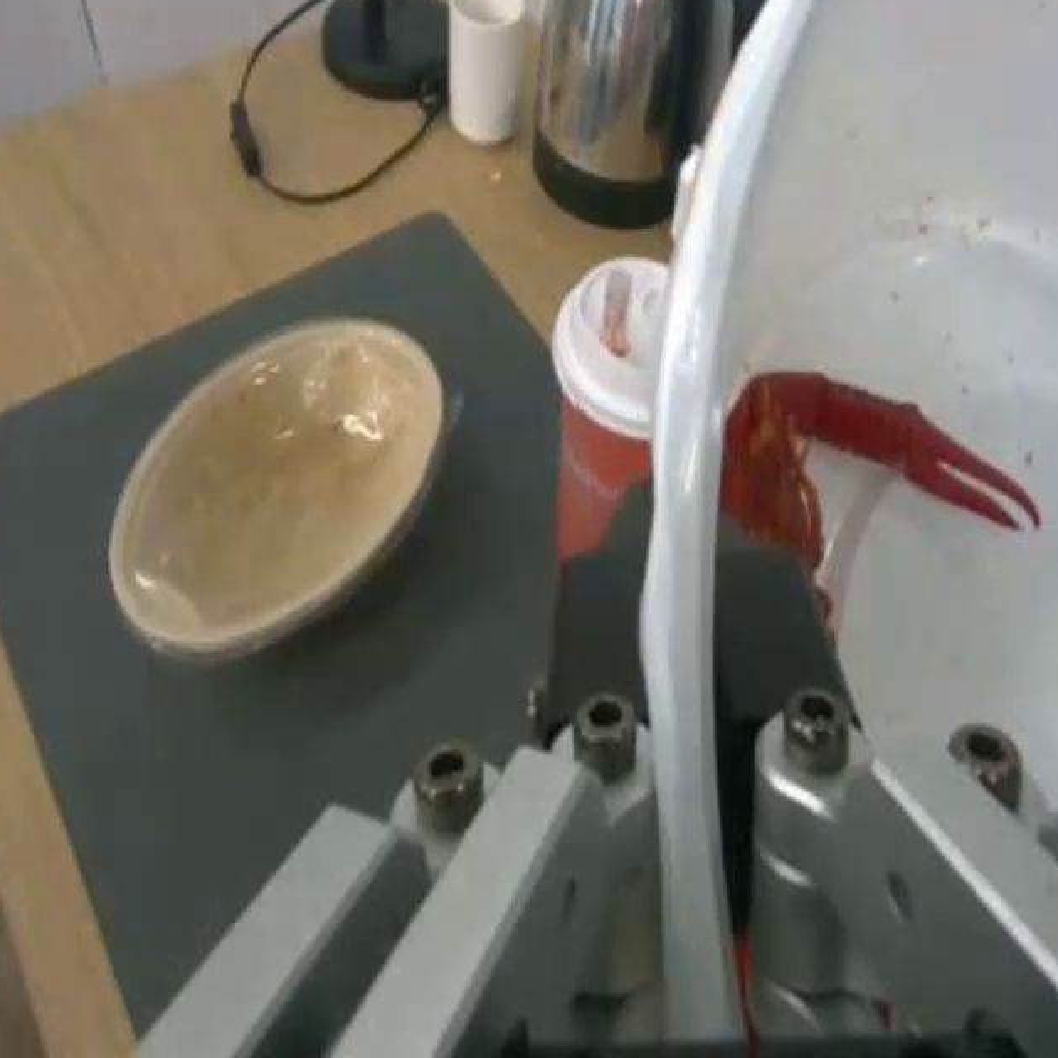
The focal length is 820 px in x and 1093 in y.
What's the minimum gripper opening that fits around the beige bowl at [288, 471], in cm? Just the number. Answer: 15.3
Distance of the beige bowl at [288, 471] relative to the cup at [483, 9], in cm? Just the number. Answer: 41.9
Need depth of the beige bowl at [288, 471] from the camera. In cm, please. Just the number. Answer: 54.1
